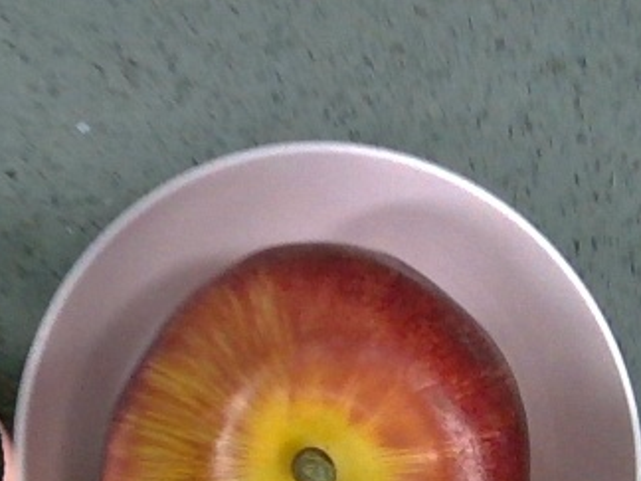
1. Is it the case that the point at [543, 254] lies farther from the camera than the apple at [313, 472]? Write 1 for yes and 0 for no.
1
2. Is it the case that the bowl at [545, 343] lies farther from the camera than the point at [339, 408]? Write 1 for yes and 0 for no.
1
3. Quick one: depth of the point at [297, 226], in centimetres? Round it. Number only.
17
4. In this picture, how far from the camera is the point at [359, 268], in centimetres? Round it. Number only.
13
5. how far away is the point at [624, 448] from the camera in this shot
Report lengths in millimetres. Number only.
151
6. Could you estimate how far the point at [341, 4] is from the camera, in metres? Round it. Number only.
0.24
